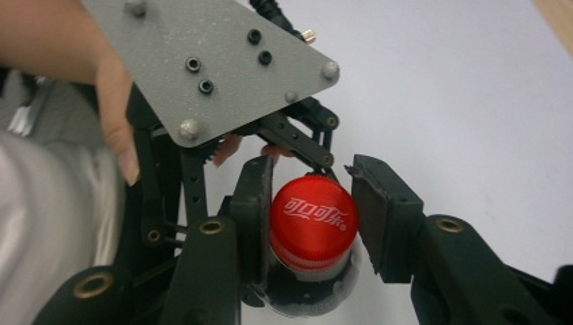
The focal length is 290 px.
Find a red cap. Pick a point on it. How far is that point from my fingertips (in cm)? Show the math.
Where the fingertips would meet: pixel (309, 179), depth ≈ 11.2 cm
Red cap: pixel (312, 224), depth ≈ 10.3 cm
Forward = object depth − fingertip depth = 10.3 − 11.2 = -0.9 cm
Right of the fingertips ≈ 0.1 cm
Down from the fingertips ≈ 1.5 cm
Straight-line distance = √(forward² + right² + down²) = √((-0.9)² + 0.1² + 1.5²) = 1.8 cm
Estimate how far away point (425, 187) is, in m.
0.300
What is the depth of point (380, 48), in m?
0.396
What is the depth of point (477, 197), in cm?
29.3
